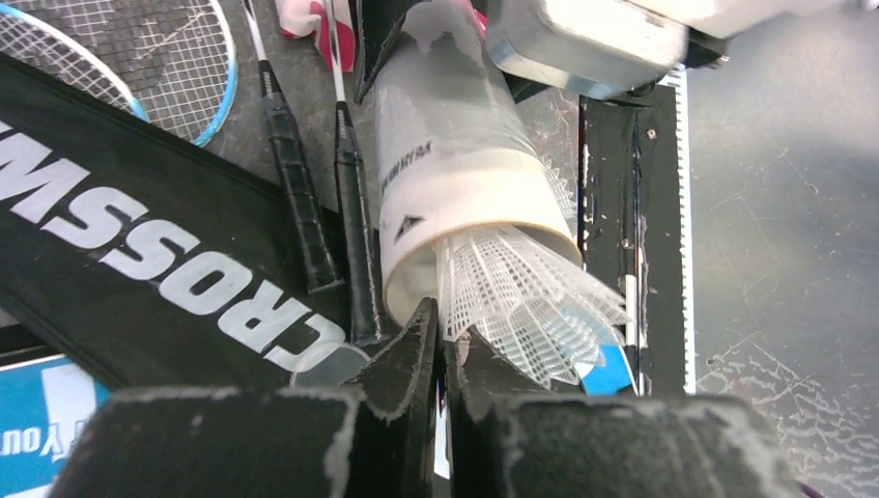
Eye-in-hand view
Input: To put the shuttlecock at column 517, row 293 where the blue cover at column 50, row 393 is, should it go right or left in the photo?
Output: left
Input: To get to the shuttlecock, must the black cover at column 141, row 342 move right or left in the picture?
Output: right
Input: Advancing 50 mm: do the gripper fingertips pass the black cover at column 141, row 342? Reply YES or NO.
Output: NO
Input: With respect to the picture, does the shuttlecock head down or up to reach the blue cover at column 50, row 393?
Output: down
